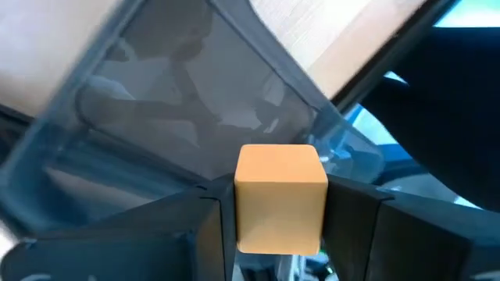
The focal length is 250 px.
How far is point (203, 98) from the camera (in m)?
0.219
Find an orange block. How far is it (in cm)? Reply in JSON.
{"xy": [281, 196], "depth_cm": 8.7}
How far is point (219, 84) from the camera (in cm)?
21.8
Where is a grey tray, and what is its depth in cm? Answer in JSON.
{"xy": [180, 87], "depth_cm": 20.4}
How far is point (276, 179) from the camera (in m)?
0.086
